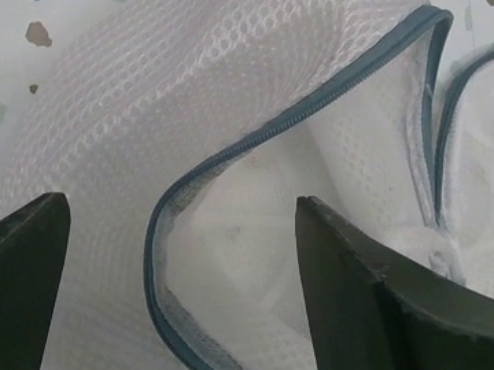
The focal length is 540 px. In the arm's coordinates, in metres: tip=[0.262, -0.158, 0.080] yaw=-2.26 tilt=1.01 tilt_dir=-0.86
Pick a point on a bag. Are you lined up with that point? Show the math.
Bag: at (216, 89)
Spot straight below the gripper: (149, 207)
Offset right in the image ~ 0.018 m
Offset up in the image ~ 0.041 m
Image right, in the arm's axes = (cos(yaw), sin(yaw)) = (cos(-2.26), sin(-2.26)) = (-0.636, -0.772)
Image up, in the arm's axes = (-sin(yaw), cos(yaw)) = (0.772, -0.636)
Move = offset right * image right + offset up * image up = 0.018 * (-0.636, -0.772) + 0.041 * (0.772, -0.636) = (0.020, -0.040) m
Target = tip + move = (0.262, -0.158) + (0.020, -0.040) = (0.282, -0.198) m
Distance to move = sqrt(0.020**2 + (-0.040)**2) = 0.045 m
Lined up (within 0.02 m)? 0.045 >= 0.02, so no
